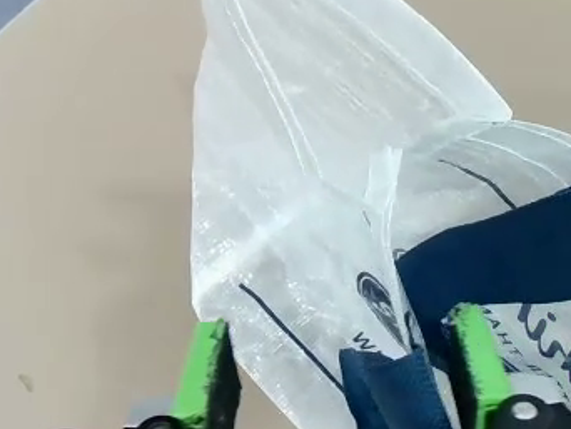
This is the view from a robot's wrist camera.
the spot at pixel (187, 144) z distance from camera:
370 mm.
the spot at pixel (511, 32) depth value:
367 mm.
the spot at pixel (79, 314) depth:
370 mm.
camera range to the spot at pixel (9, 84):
370 mm.
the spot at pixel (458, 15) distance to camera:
367 mm.
